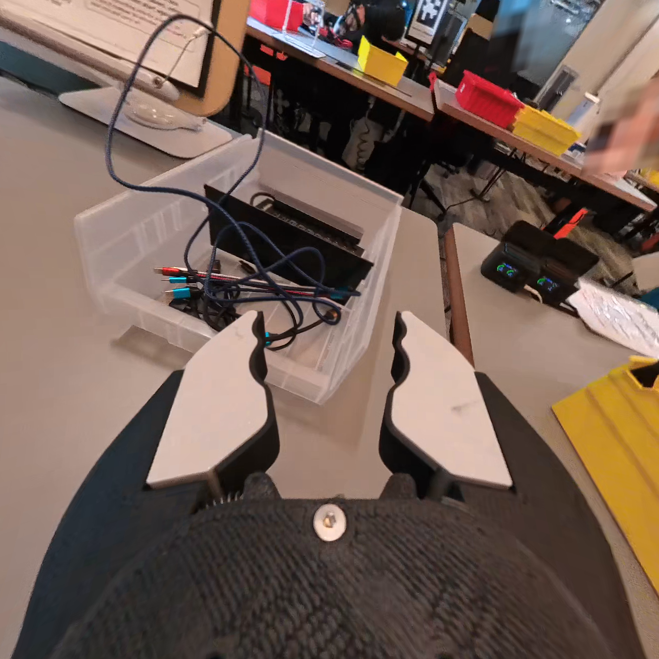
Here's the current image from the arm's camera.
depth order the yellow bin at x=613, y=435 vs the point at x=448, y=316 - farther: point at x=448, y=316
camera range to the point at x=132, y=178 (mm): 382
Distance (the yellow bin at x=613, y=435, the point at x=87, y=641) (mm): 409
